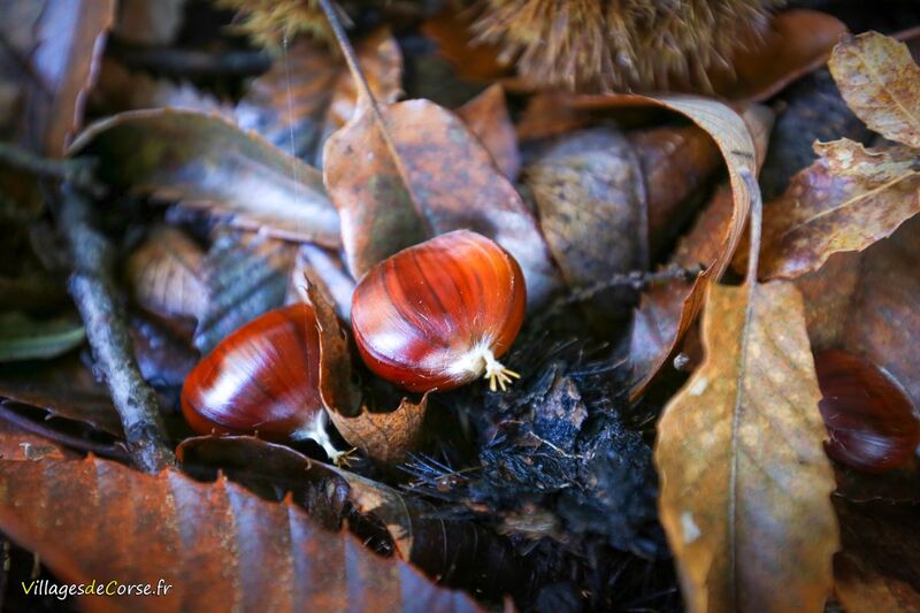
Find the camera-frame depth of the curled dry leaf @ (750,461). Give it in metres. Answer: 0.179 metres
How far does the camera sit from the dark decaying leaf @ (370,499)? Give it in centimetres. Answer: 18.7 centimetres
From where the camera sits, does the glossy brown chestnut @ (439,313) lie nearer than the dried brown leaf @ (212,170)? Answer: yep
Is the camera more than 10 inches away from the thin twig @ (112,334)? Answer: nope
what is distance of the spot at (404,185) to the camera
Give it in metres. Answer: 0.221 metres
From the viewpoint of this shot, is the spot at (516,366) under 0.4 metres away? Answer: yep
